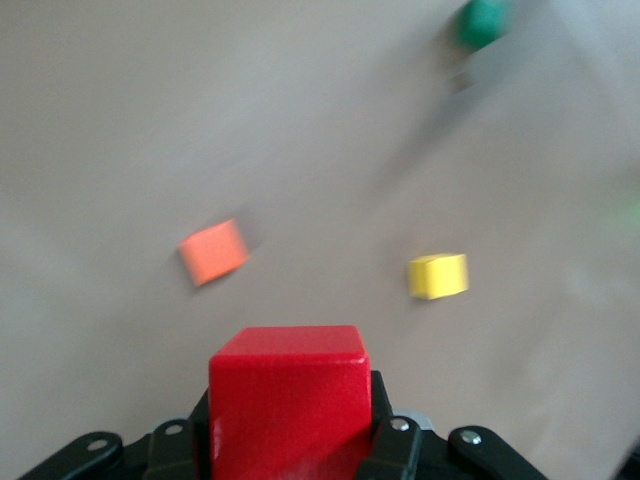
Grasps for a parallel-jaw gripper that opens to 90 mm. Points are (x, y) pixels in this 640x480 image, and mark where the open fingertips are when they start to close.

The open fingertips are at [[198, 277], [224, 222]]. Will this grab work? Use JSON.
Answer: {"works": false, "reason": "finger_hits_object"}

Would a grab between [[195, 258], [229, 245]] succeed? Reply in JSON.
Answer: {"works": false, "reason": "too_narrow"}

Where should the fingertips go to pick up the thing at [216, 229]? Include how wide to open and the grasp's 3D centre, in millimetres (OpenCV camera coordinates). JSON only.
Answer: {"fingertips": [[180, 265], [243, 238]], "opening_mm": 76, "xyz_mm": [-125, 9, 440]}

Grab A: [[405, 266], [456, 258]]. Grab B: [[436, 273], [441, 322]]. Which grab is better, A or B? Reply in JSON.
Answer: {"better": "A", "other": "finger_hits_object"}

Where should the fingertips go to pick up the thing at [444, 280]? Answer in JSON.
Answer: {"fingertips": [[429, 243], [432, 306]]}

